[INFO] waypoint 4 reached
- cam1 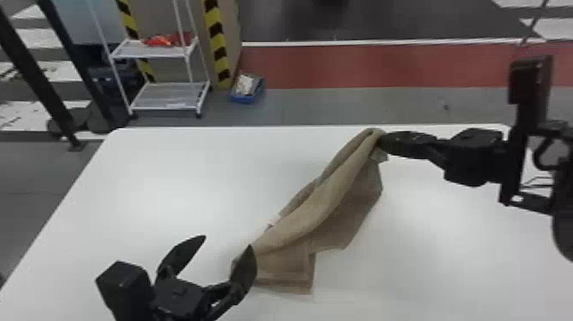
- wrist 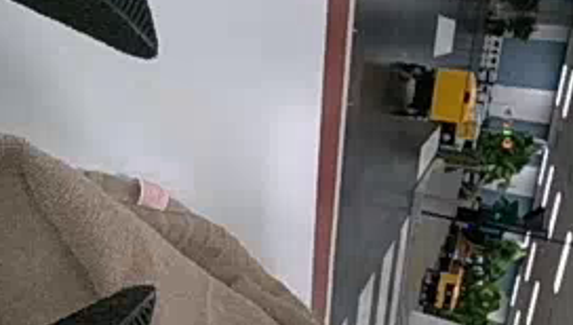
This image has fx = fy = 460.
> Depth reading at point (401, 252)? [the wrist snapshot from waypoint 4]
Approx. 633 centimetres
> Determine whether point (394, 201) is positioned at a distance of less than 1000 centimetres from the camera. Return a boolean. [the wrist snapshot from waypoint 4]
True
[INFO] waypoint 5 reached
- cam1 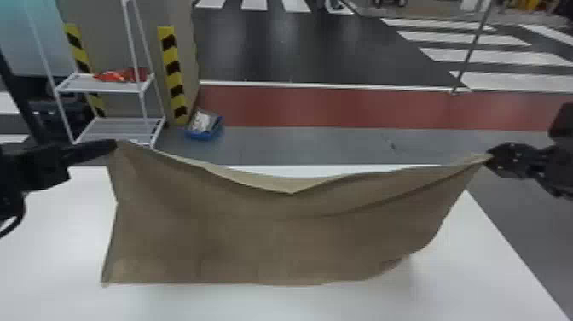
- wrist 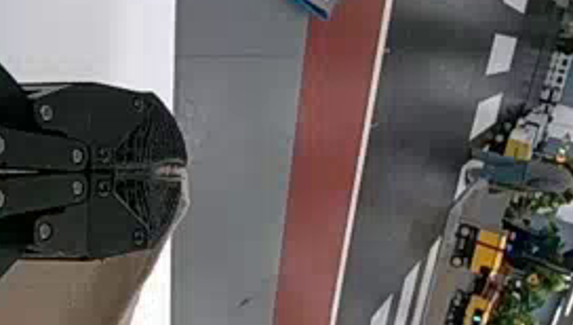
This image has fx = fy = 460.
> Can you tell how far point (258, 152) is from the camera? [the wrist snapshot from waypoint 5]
Approx. 211 centimetres
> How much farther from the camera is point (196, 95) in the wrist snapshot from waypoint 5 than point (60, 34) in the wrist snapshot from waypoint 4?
143 centimetres
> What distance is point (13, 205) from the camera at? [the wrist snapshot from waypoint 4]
Approx. 25 centimetres
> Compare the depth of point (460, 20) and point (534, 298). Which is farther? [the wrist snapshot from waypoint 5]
Point (534, 298)
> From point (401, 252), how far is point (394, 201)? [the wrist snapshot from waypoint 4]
Approx. 129 centimetres
